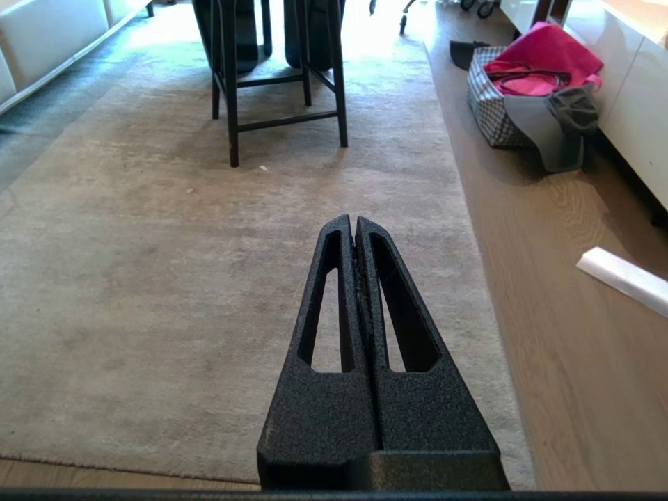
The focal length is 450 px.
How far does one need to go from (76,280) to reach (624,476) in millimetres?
1211

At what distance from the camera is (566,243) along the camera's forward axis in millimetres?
1250

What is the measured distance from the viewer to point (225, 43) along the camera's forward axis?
1292 mm

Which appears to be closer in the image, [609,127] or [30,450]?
[30,450]

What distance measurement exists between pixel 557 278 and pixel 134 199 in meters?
1.191

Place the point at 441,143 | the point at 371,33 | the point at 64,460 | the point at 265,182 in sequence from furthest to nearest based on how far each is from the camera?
the point at 371,33 > the point at 441,143 > the point at 265,182 > the point at 64,460

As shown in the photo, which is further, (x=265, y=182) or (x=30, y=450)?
(x=265, y=182)

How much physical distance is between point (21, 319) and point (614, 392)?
126.9 centimetres

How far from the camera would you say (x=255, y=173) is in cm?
145.1

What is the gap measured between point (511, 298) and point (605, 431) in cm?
34.0

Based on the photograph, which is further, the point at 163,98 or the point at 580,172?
the point at 163,98

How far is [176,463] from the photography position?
2.529 feet

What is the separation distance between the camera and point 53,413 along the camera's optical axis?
32.38 inches

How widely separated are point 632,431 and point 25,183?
170.0cm

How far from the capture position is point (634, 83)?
1.355m

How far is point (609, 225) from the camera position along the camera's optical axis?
1.324 m

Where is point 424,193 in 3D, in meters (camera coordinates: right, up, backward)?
(0.276, 0.173, -1.403)

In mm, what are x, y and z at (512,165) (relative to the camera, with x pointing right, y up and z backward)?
(600, 285, -1551)

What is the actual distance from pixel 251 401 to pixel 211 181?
0.786m

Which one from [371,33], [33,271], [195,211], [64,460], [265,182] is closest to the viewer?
[64,460]

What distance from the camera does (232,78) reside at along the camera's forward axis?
52.84 inches

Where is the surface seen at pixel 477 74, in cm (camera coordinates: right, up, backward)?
(55.6, 68.3, -178.5)

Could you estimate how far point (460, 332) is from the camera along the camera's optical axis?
1001 millimetres
